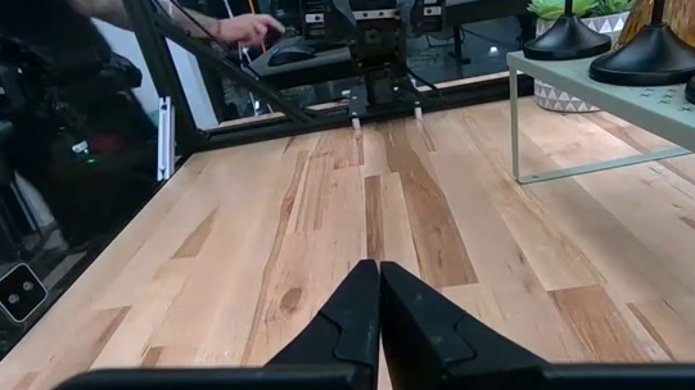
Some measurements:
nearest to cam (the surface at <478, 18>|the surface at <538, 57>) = surface at <538, 57>
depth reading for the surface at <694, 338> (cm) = 25.3
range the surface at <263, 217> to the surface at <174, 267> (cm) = 11.6
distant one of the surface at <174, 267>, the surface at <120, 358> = surface at <174, 267>
